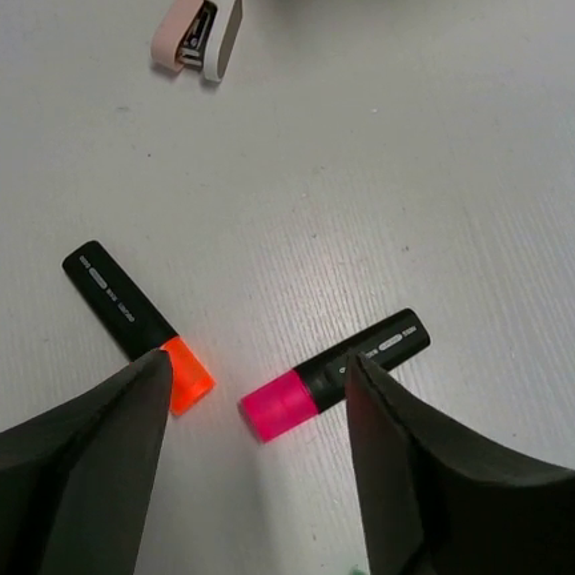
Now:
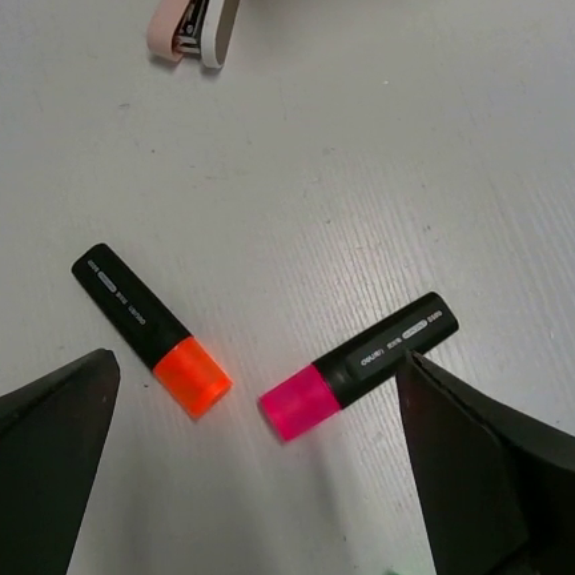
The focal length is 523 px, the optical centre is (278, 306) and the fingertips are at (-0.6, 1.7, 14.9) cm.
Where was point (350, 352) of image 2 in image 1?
[330, 361]
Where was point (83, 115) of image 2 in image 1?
[81, 114]
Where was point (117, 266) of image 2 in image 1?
[108, 264]
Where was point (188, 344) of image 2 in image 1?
[174, 343]
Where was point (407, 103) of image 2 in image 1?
[394, 131]
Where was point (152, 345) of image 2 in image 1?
[139, 342]
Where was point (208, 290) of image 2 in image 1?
[195, 293]
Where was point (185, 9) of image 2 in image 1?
[191, 23]
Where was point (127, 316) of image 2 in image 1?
[116, 312]
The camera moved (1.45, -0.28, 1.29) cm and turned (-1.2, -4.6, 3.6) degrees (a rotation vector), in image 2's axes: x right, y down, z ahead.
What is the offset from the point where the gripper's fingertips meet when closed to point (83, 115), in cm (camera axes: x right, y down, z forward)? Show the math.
In image 1: (81, 114)
Lens distortion: small
Corrected for the turn = (81, 114) rotated by (1.2, 4.6, -3.6) degrees = (115, 118)
Disparity in x = 115 − 83 = 32 px
Pixels from centre = 115 − 278 = -163 px
Depth = (focal length × move right − pixels from centre × move ahead) / disparity = (523 × 1.45 − (-163) × 1.29) / 32 = (758.35 − (-210.27)) / 32 = 968.62 / 32 = 30.3 cm
Right of the camera ≈ -11.4 cm
Down from the camera ≈ -11.1 cm
Offset = (right, down, depth) − fingertips = (-11.4, -11.1, 30.3) − (-0.6, 1.7, 14.9) = (-10.8, -12.8, 15.4) cm
If I closed now, would that point be between the fingertips? no
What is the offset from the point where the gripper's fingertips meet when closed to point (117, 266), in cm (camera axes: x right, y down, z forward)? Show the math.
In image 1: (108, 264)
Lens distortion: small
Corrected for the turn = (108, 264) rotated by (1.2, 4.6, -3.6) degrees = (151, 263)
Disparity in x = 151 − 117 = 34 px
Pixels from centre = 151 − 278 = -127 px
Depth = (focal length × move right − pixels from centre × move ahead) / disparity = (523 × 1.45 − (-127) × 1.29) / 34 = (758.35 − (-163.83)) / 34 = 922.18 / 34 = 27.1 cm
Right of the camera = (x − centre x) × depth / focal length = (117 − 278) × 27.1 / 523 = -8.3 cm
Down from the camera = (y − centre y) × depth / focal length = (266 − 306) × 27.1 / 523 = -2.1 cm
Offset = (right, down, depth) − fingertips = (-8.3, -2.1, 27.1) − (-0.6, 1.7, 14.9) = (-7.7, -3.8, 12.2) cm
If I closed now, would that point be between the fingertips? no
